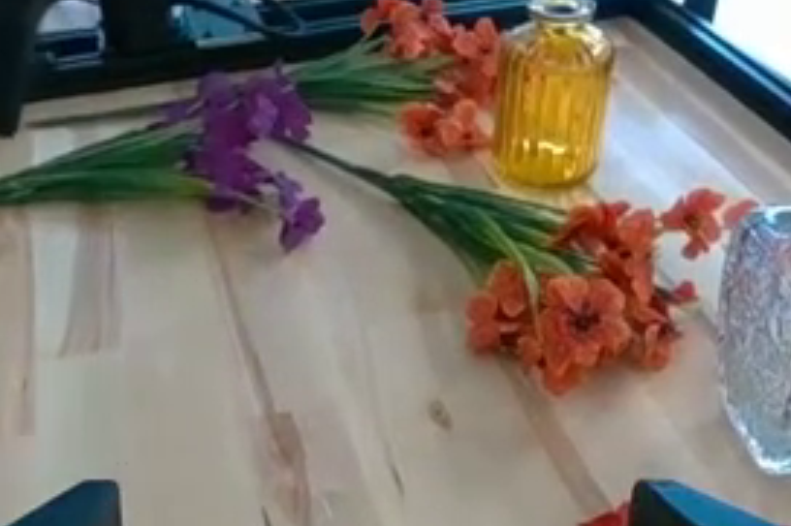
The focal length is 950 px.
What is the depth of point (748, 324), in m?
0.353
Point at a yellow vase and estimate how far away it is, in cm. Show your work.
Position in the image: (556, 53)
Opposite edges: (502, 82), (606, 95)
Size in pixels = √((606 − 502)² + (95 − 82)²) = 105 px
Actual size ≈ 5.6 cm
Depth = focal length × actual size / size in pixels = 950 × 5.6 / 105 = 50.7 cm
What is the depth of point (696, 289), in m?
0.465
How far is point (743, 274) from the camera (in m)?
0.353
